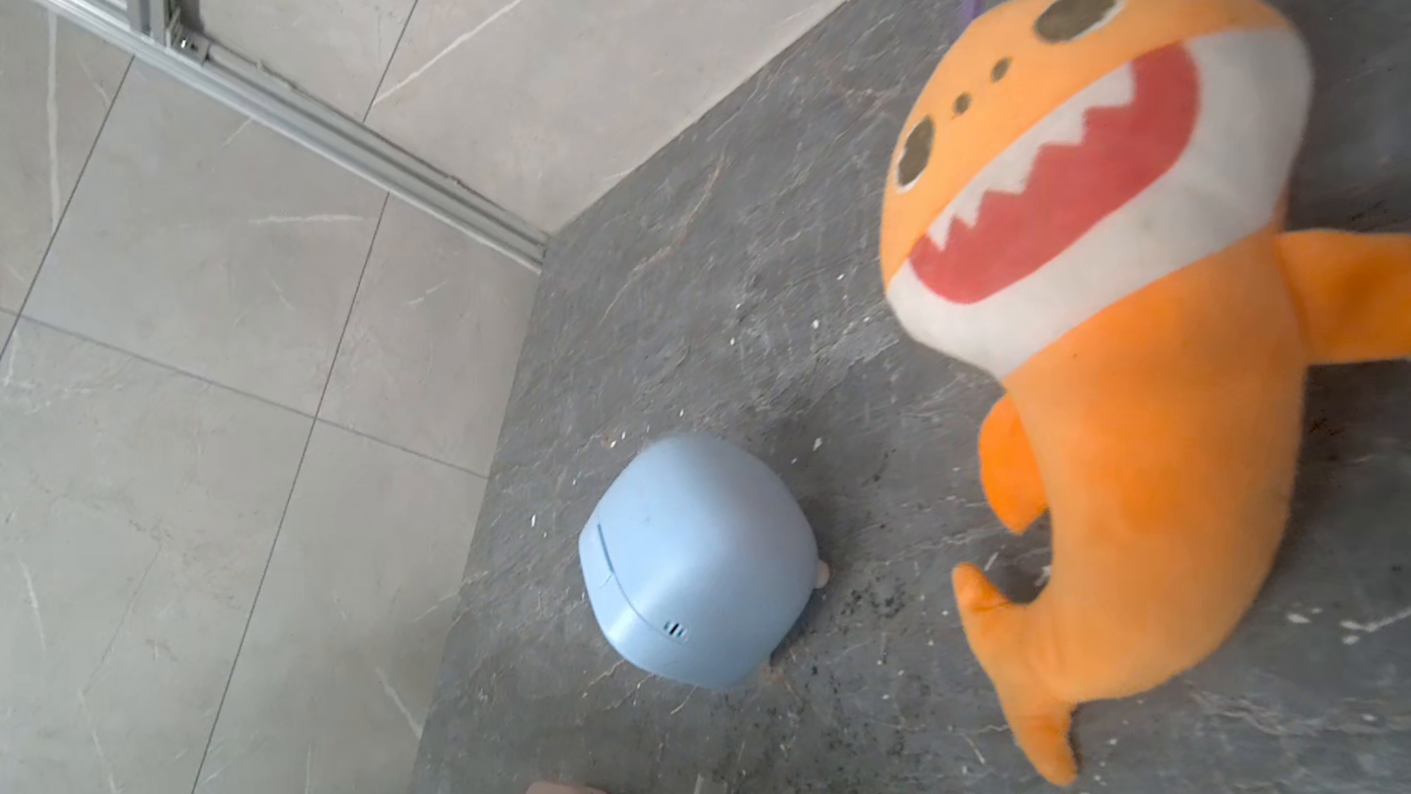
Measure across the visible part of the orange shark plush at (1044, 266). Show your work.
Real size ≈ 15.8 cm
Endpoints: (910, 119), (1284, 528)
Size in pixels = √((1284 − 910)² + (528 − 119)²) = 554 px
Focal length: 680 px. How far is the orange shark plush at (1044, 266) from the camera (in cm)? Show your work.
Distance from the camera = focal length × real size / size in pixels = 680 × 15.8 / 554 = 19.4 cm
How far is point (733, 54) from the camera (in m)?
0.54
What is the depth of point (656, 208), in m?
0.60
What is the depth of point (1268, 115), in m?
0.17
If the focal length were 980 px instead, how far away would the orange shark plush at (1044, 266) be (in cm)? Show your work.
Distance from the camera = focal length × real size / size in pixels = 980 × 15.8 / 554 = 27.9 cm
